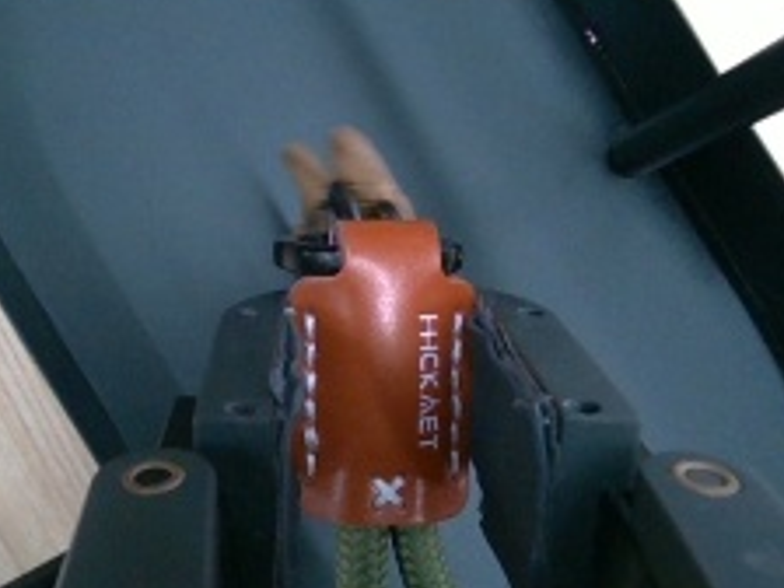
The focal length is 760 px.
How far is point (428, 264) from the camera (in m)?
0.08
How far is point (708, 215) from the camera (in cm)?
18.8
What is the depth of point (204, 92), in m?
0.18
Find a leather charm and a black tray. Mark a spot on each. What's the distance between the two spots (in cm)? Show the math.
Leather charm: at (383, 365), depth ≈ 8.3 cm
Black tray: at (131, 36), depth ≈ 18.2 cm
Difference across the image ≈ 8.8 cm
Depth difference = 18.2 − 8.3 = 9.9 cm
Total distance = √(difference across the image² + depth difference²) = √(8.8² + 9.9²) = 13.2 cm
